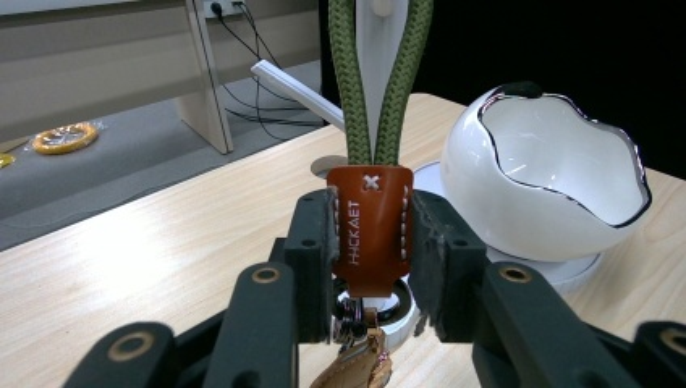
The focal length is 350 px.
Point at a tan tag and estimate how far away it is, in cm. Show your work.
Position in the image: (372, 212)
Edge pixels: (370, 165), (370, 296)
Size in the image = 296 - 165 = 131 px
Physical size ≈ 3.7 cm
Distance = focal length · physical size / size in the image = 350 · 3.7 / 131 = 9.9 cm
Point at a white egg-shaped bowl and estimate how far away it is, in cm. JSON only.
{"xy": [533, 149], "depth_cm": 28.3}
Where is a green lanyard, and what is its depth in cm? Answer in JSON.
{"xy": [361, 125], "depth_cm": 10.3}
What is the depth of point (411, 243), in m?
0.10
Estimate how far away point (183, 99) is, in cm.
176.5
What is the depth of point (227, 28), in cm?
137.2
